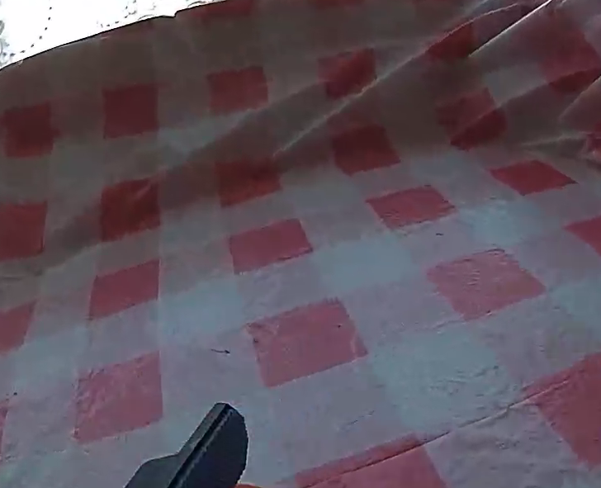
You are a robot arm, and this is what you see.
<question>What's the depth of pixel (592,452) in this frame? Give it in centimetres. Leave out the unit.</question>
<answer>17.8</answer>
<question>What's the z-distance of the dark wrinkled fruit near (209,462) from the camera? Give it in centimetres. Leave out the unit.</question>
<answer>Not in frame.</answer>
<question>Where in the image can you see the red-checked tablecloth?</question>
<answer>(393,271)</answer>
<question>How far into the scene is pixel (318,314), counting from the camera? Give it in centimetres. Leave out the unit.</question>
<answer>29.7</answer>
